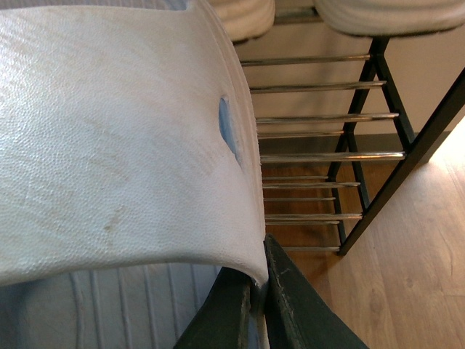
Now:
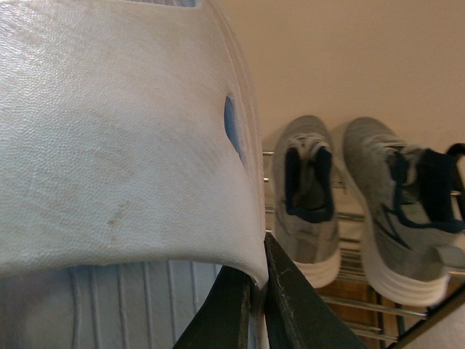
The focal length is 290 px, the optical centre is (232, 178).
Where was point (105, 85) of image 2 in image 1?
moved
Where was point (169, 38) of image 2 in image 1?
moved
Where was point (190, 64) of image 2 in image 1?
moved
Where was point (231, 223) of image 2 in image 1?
moved
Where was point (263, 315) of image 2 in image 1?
on the gripper
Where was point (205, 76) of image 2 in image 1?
moved
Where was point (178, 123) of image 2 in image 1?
moved
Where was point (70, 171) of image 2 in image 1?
moved
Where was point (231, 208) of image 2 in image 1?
moved
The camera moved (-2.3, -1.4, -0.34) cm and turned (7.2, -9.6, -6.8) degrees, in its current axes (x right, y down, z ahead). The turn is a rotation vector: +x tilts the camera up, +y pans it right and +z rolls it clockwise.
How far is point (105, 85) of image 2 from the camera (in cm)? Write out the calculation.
Same point in image 1: it moved, so can't triangulate
Depth ≈ 6.2 cm
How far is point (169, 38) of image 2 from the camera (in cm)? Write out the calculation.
Same point in image 1: it moved, so can't triangulate
Depth ≈ 7.4 cm
